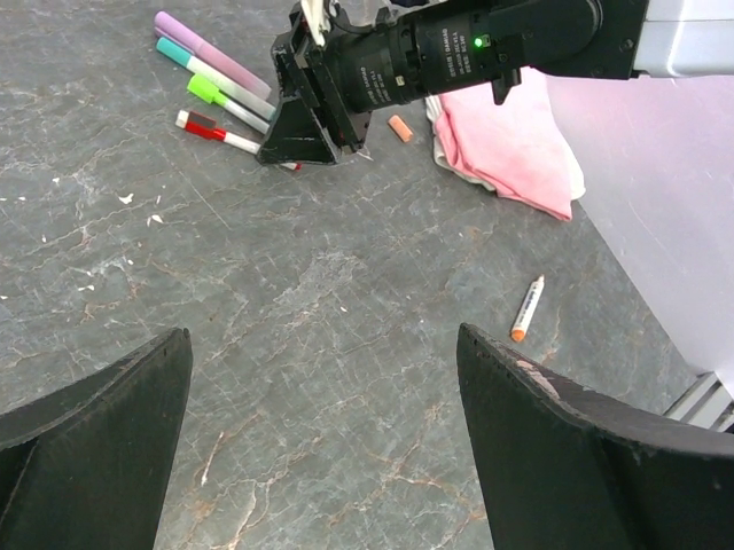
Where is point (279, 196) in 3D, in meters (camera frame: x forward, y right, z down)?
(0.424, -0.076, -0.068)

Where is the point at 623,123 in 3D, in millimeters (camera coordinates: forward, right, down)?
(699, 347, -207)

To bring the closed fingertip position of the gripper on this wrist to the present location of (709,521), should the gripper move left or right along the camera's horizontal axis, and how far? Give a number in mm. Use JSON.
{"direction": "right", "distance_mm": 51}

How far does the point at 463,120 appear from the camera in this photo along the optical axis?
590 mm

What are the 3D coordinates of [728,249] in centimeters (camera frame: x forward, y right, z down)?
(64.1, 44.5, -3.2)

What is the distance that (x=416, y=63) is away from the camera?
32.3cm

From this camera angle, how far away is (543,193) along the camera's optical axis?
633mm

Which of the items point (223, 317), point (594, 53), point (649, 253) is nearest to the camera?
point (594, 53)

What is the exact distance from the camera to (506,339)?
1.618 ft

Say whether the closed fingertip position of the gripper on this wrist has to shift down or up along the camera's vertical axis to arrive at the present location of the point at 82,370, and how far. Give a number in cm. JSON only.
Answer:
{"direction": "down", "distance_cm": 3.7}

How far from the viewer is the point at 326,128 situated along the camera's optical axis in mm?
371

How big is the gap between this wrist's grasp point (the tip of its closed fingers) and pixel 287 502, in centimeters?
20.3

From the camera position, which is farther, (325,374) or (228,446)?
(325,374)

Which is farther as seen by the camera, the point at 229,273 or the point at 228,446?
the point at 229,273

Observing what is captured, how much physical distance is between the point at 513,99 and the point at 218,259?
0.482 m

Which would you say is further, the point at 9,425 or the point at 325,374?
the point at 325,374

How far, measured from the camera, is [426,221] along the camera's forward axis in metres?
0.513

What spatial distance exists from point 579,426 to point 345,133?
31.8 cm

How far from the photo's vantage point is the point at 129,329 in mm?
302

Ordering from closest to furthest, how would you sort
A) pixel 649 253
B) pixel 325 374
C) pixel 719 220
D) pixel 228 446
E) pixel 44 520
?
pixel 44 520, pixel 228 446, pixel 325 374, pixel 719 220, pixel 649 253

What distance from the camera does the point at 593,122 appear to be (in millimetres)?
726

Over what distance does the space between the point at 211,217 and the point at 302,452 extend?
0.187 meters

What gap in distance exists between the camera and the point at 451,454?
39.2 cm

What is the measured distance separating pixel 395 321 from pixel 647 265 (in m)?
0.463

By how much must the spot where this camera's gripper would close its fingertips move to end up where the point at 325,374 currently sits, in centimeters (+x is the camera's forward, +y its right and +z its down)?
(21.7, -1.8, 5.4)

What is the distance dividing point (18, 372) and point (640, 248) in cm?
73.2

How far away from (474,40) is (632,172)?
498mm
